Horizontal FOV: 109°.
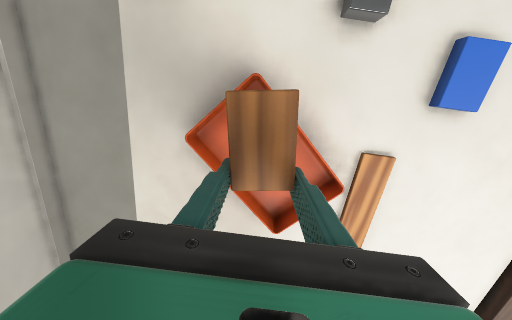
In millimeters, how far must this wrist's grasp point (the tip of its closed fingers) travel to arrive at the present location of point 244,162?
47

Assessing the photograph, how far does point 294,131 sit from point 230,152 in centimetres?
5.8

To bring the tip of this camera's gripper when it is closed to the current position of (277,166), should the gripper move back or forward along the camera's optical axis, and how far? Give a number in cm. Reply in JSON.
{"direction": "back", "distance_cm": 4.2}

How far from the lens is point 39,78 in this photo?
3.118ft

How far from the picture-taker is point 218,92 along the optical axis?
0.941 feet

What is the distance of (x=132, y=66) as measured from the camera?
0.914 ft

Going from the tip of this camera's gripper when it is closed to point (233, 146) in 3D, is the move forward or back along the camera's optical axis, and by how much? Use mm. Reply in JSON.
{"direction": "back", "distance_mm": 46}

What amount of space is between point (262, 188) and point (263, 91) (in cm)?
8.5

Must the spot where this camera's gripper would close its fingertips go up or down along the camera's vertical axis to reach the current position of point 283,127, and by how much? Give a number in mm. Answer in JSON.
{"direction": "up", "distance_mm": 41}

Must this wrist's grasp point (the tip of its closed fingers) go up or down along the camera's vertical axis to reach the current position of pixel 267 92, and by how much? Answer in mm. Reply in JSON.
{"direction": "up", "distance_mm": 68}

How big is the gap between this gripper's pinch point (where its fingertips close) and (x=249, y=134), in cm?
6.2

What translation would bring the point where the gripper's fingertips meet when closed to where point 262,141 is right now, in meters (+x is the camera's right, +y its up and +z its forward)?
(-0.001, 0.030, -0.048)

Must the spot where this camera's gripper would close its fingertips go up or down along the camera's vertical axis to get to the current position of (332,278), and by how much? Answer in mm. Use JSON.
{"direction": "down", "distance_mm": 26}

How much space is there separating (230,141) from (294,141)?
5.5 centimetres

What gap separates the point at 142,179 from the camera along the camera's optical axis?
338 millimetres

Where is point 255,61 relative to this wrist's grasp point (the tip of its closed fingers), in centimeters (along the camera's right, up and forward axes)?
(-0.7, 15.9, 6.4)

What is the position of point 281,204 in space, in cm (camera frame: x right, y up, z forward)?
(4.7, -8.3, 34.3)

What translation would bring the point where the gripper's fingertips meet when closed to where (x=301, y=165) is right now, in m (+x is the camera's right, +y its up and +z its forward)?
(0.072, 0.004, 0.110)

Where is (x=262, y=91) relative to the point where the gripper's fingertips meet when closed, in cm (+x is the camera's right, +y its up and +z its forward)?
(-0.1, 6.9, -6.0)

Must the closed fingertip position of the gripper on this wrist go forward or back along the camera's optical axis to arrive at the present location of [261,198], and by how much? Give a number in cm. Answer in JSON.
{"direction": "forward", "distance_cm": 13.2}
